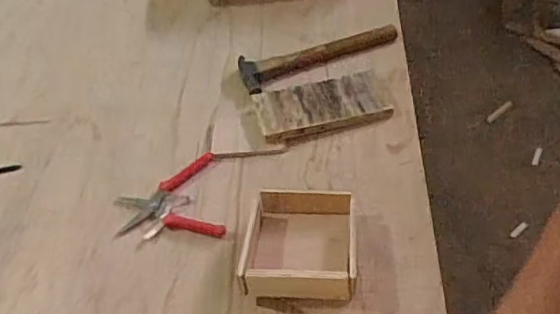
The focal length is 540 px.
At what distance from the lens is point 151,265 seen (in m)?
0.80

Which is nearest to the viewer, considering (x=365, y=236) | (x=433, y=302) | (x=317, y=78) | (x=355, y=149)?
(x=433, y=302)

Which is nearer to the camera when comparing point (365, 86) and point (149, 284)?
point (149, 284)

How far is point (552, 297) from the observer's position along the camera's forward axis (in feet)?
1.25

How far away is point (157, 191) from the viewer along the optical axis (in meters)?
0.87

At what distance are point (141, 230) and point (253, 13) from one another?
1.759ft

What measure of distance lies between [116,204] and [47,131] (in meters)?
0.24

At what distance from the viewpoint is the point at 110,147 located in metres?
0.96

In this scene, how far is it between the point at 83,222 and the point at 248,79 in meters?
0.37

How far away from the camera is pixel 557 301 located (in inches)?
14.89

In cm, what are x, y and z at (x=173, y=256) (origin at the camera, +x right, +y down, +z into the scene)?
(-15.1, 14.4, 80.1)

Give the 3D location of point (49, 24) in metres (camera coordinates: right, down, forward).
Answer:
(-0.493, -0.286, 1.278)

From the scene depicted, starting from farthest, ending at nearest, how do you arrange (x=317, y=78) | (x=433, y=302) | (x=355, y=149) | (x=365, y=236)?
(x=317, y=78), (x=355, y=149), (x=365, y=236), (x=433, y=302)

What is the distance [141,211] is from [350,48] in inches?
18.57

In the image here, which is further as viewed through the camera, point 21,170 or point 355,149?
point 21,170

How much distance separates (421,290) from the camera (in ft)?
2.29

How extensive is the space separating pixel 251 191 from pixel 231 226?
0.07 meters

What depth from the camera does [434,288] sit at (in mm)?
697

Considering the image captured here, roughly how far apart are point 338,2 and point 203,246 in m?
0.60

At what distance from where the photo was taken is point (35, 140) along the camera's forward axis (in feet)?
3.32

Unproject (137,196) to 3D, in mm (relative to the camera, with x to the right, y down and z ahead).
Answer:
(-219, 63, 881)

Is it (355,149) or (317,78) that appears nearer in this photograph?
(355,149)

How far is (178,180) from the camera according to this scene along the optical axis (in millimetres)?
868
